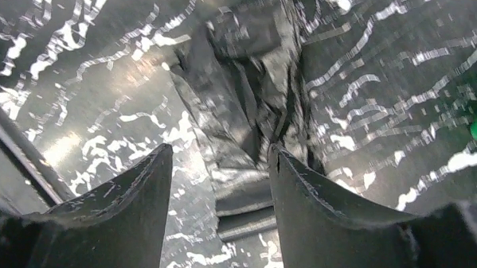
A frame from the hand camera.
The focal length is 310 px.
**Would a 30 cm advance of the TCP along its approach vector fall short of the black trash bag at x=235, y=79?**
nope

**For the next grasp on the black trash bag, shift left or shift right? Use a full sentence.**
To reach the black trash bag, the hand has to go right.

